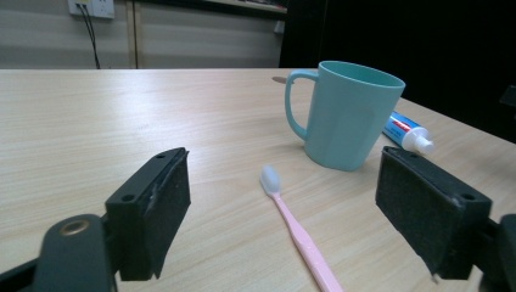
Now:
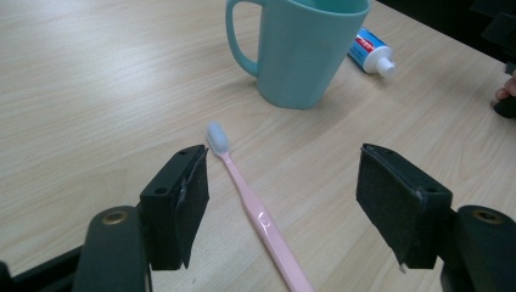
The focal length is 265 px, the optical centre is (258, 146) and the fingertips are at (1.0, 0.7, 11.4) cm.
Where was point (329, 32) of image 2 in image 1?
[370, 100]
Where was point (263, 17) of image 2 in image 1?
[315, 89]
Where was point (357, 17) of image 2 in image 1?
[394, 89]
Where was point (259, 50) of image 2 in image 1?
[310, 117]
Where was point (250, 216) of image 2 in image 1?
[298, 246]
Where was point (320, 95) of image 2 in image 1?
[362, 161]
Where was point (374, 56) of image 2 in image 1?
[411, 135]
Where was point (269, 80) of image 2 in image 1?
[317, 142]
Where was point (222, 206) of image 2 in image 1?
[269, 236]
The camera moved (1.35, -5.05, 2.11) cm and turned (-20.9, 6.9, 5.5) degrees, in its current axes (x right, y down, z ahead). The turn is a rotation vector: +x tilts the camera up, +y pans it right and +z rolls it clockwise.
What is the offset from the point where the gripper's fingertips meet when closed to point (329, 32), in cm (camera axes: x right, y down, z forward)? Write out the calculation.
Match in image 1: (370, 100)
Lens distortion: small
Corrected for the turn = (370, 100) rotated by (20.9, -6.9, -5.5) degrees = (337, -18)
Disparity in y = -18 − 32 = -50 px
Pixels from centre = -18 − 146 = -164 px
Depth = (focal length × move down − pixels from centre × move ahead) / disparity = (265 × (-5.05) − (-164) × 2.11) / (-50) = (-1338.25 − (-346.04)) / (-50) = -992.21 / (-50) = 19.8 cm
Right of the camera = (x − centre x) × depth / focal length = (329 − 258) × 19.8 / 265 = 5.3 cm
Down from the camera = (y − centre y) × depth / focal length = (32 − 146) × 19.8 / 265 = -8.5 cm
From the fingertips = (right, down, depth) − fingertips = (5.3, -8.5, 19.8) − (1.0, 0.7, 11.4) = (4.3, -9.2, 8.4) cm
Between the fingers? no
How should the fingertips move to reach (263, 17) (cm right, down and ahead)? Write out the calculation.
Match in image 1: (315, 89)
Lens distortion: small
Corrected for the turn = (315, 89) rotated by (20.9, -6.9, -5.5) degrees = (277, -29)
Disparity in y = -29 − 17 = -46 px
Pixels from centre = -29 − 146 = -175 px
Depth = (focal length × move down − pixels from centre × move ahead) / disparity = (265 × (-5.05) − (-175) × 2.11) / (-46) = (-1338.25 − (-369.25)) / (-46) = -969 / (-46) = 21.1 cm
Right of the camera = (x − centre x) × depth / focal length = (263 − 258) × 21.1 / 265 = 0.4 cm
Down from the camera = (y − centre y) × depth / focal length = (17 − 146) × 21.1 / 265 = -10.3 cm
From the fingertips = (right, down, depth) − fingertips = (0.4, -10.3, 21.1) − (1.0, 0.7, 11.4) = (-0.6, -11.0, 9.7) cm
Between the fingers? no
